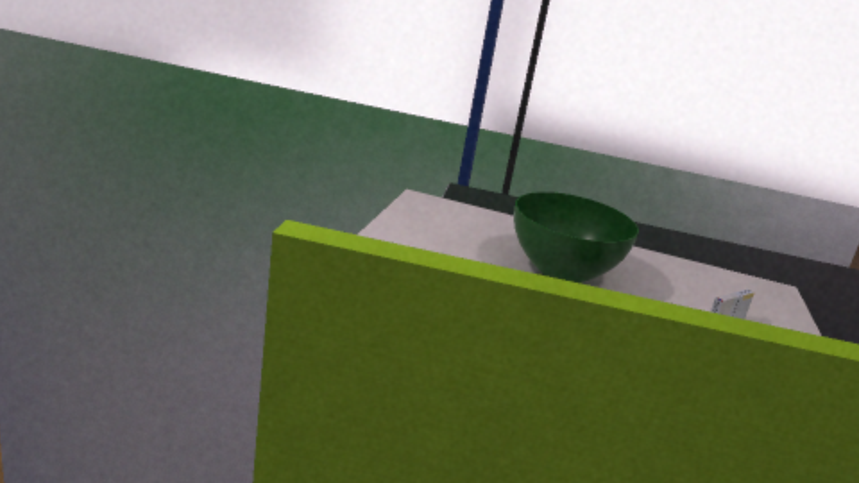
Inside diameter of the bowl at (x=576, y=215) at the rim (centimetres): 16.0 centimeters
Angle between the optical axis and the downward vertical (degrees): 66 deg
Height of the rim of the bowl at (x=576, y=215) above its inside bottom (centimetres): 8.0 centimeters
